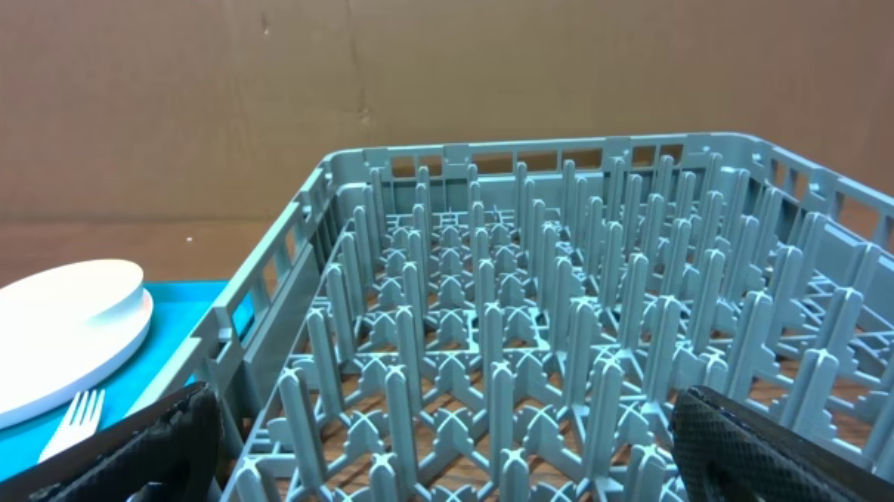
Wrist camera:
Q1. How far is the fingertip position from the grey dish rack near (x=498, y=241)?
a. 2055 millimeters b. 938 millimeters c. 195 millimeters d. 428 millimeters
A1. d

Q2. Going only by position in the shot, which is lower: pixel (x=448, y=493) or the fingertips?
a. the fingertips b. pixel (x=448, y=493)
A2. b

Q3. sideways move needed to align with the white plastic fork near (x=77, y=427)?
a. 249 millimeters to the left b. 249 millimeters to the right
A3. a

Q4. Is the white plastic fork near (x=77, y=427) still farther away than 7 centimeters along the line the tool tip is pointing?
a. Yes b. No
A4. a

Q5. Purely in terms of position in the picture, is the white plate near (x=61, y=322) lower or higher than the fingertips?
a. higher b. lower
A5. a

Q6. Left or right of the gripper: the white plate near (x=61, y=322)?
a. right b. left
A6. b

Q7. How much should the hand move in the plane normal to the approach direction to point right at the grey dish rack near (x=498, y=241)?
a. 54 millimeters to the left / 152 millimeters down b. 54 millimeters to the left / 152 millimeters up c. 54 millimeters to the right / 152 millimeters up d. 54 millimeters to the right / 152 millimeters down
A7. d

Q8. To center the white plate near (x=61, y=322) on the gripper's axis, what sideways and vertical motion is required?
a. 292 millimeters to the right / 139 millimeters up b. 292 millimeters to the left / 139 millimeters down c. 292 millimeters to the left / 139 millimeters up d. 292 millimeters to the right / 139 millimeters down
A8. b

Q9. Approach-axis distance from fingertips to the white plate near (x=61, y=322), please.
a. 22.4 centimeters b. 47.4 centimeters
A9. a

